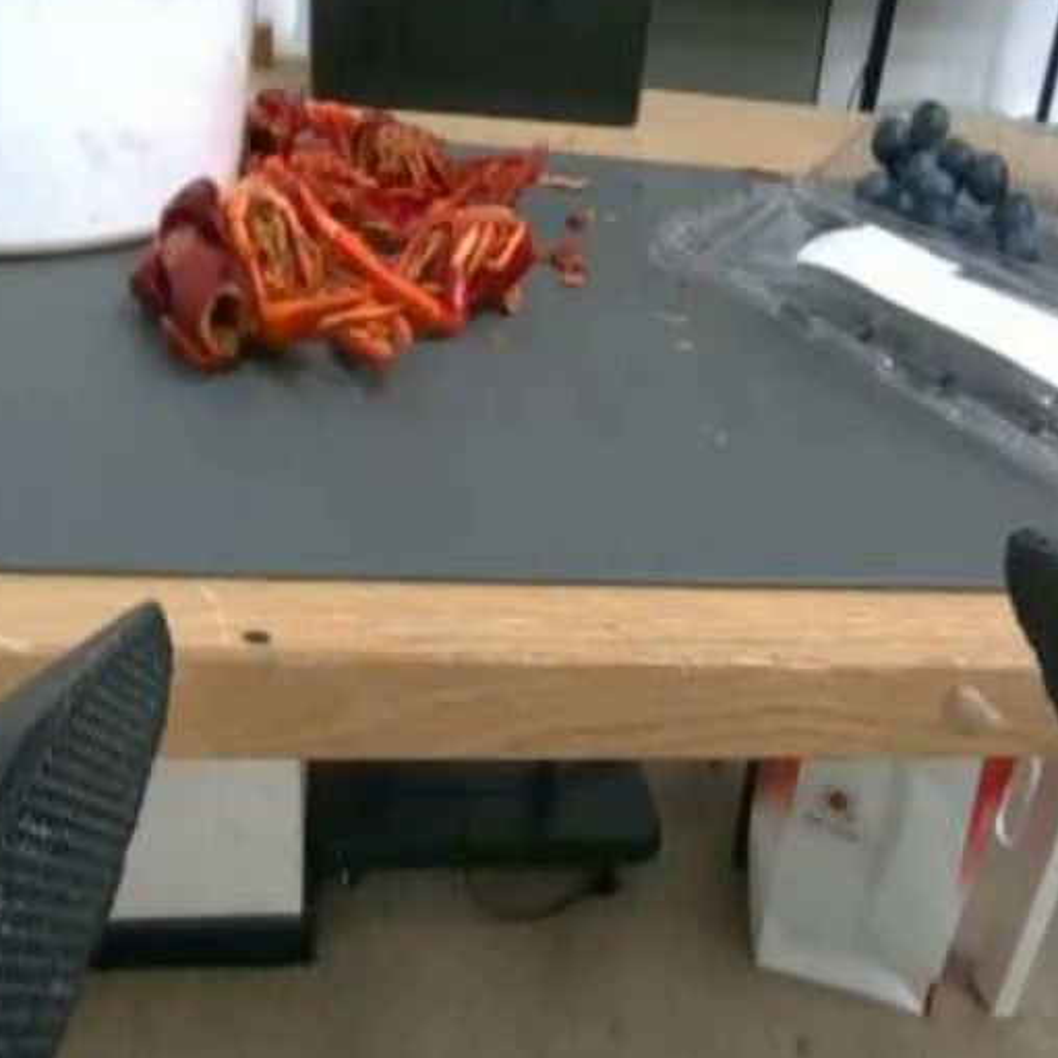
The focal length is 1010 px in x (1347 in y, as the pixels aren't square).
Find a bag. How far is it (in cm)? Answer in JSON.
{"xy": [862, 847], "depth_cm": 112.1}
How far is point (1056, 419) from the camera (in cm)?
33.3
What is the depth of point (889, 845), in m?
1.109
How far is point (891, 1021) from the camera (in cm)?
116.7
